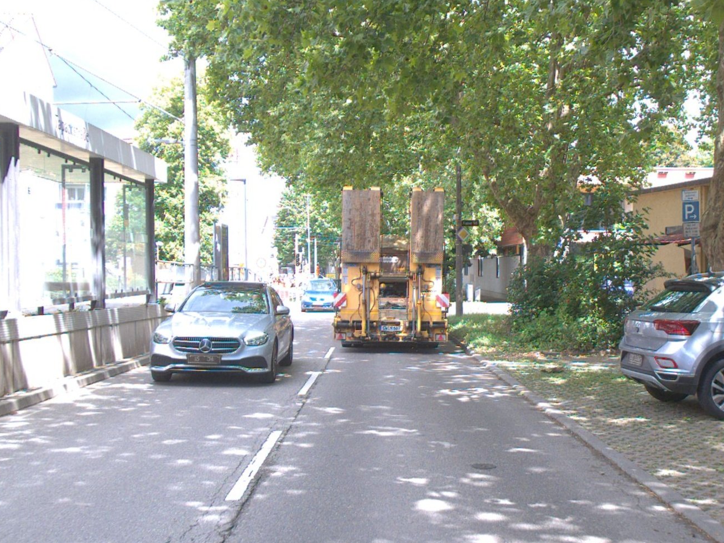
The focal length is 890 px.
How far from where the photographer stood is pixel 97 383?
1330cm

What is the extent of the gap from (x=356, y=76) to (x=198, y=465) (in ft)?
17.5

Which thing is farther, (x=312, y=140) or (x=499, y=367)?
(x=312, y=140)

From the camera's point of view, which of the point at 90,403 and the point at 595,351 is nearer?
the point at 90,403

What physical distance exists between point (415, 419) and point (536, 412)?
170cm

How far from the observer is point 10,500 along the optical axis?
252 inches

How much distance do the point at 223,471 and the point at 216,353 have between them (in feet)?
20.6

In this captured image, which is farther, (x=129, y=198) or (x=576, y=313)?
(x=576, y=313)

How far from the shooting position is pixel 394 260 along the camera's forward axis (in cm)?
3038

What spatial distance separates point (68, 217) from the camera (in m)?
13.8

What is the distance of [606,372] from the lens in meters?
15.0

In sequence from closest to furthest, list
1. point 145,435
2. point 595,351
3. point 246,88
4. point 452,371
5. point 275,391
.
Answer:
point 145,435
point 275,391
point 452,371
point 595,351
point 246,88

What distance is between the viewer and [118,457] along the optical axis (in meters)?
8.10

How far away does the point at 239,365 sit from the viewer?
13701 millimetres

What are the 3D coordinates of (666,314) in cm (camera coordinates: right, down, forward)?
(348, 47, 1002)

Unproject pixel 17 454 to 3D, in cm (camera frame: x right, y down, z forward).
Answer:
(-312, 158, 826)

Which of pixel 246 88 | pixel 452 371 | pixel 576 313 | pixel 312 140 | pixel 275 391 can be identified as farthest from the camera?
pixel 246 88

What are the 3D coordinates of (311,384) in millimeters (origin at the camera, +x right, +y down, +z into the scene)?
(-792, 1686, 14056)

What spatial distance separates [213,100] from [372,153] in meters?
4.89

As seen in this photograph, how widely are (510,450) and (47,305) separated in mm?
7383

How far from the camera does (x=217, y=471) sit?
7.41 m

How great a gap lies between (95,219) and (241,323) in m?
3.13

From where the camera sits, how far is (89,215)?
14781 millimetres
